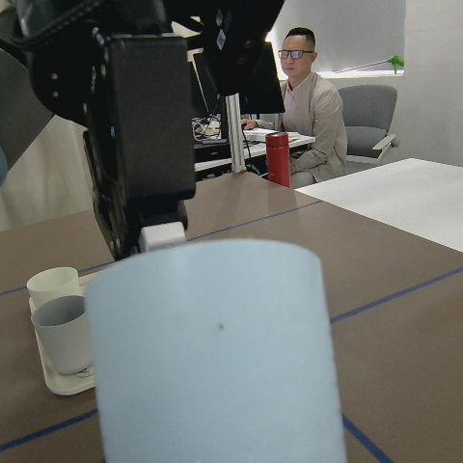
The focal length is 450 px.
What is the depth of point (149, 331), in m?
0.130
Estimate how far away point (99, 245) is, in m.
1.010
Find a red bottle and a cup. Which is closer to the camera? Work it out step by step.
Red bottle: pixel (278, 151), depth ≈ 124.9 cm
Cup: pixel (70, 359), depth ≈ 57.3 cm
Comparison: 57.3 < 124.9
Closer to the camera: cup
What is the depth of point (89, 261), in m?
0.932
